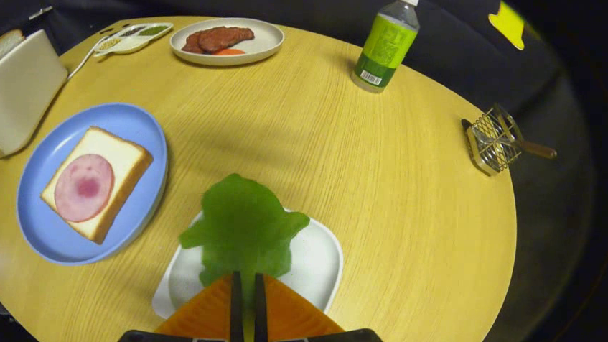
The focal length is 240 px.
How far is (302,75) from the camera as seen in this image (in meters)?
0.34

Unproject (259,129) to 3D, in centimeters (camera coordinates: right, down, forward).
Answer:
(-5.1, -5.7, 27.1)

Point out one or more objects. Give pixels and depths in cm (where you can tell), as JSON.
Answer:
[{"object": "blue plate", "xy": [48, 234]}, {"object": "leafy greens", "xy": [243, 230], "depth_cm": 16.6}, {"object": "white tray", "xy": [321, 266], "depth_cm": 19.9}, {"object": "slice", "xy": [3, 45]}, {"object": "toaster", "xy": [10, 94]}]

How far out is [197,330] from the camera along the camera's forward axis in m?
0.07

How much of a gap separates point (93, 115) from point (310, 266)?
0.32 meters

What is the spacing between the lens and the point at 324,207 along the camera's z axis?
0.775 ft

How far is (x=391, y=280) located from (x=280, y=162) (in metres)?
0.19

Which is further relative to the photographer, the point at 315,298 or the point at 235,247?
the point at 315,298

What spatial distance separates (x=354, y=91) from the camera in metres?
0.35

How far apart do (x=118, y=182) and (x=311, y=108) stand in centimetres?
25.0

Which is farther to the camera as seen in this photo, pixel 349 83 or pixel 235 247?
pixel 349 83

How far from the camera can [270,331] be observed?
0.252 feet

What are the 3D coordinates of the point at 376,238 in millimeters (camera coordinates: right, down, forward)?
(78, 78, 228)

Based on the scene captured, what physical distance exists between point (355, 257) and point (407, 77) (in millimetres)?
415

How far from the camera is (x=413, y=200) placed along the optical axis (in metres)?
0.26

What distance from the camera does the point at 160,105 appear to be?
26.5cm

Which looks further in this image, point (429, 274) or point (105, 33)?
point (105, 33)

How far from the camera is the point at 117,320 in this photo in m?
0.13
